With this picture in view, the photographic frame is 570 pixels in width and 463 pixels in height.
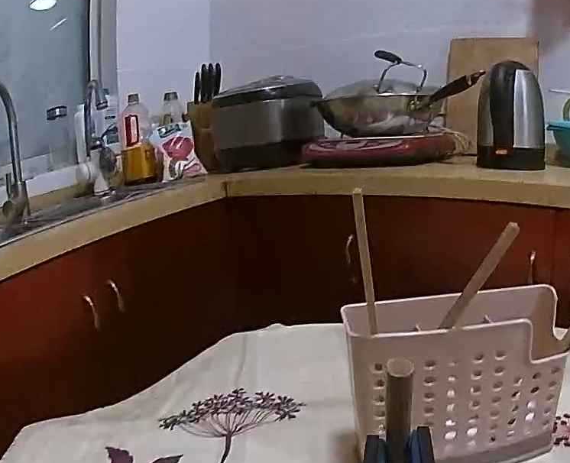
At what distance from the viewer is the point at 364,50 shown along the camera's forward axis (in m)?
1.41

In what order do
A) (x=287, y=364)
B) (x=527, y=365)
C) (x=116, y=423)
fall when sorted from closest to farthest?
(x=527, y=365) → (x=116, y=423) → (x=287, y=364)

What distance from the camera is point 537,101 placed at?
838mm

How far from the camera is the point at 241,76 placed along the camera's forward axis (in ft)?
5.60

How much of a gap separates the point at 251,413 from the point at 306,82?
0.98m

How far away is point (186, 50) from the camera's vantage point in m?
1.68

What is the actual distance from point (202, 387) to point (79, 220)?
0.40 metres

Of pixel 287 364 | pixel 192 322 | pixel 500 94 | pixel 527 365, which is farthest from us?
pixel 192 322

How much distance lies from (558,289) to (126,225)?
79.4cm

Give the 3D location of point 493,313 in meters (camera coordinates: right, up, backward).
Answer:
(0.177, -0.067, -0.368)

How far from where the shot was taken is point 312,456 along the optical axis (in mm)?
398

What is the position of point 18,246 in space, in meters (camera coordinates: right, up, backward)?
(-0.437, 0.001, -0.677)

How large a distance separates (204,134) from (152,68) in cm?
46.0

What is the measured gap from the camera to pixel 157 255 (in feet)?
3.08

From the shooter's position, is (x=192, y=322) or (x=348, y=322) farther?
(x=192, y=322)

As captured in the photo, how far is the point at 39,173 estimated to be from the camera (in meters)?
1.32

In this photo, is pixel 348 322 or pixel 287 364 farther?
pixel 287 364

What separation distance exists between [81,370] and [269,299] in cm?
48.5

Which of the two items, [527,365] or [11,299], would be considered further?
[11,299]

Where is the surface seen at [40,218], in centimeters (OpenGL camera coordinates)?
(-56.3, 5.6, -97.4)

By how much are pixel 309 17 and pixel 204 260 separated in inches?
37.02

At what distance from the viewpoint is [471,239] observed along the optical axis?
0.78 meters

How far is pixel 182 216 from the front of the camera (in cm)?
99.8
